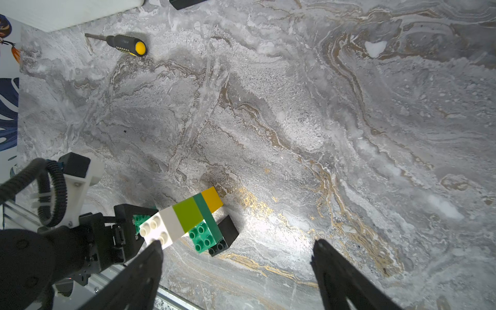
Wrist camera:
Q1. With col = 1 - int(2 * x / width), which index would the white lego brick located at 162,228 get, column 1 or column 0?
A1. Column 1.

Q2. With pixel columns counted from the left edge, is the centre column minus the white lego brick located at 162,228's column positive or negative?
A2. Positive.

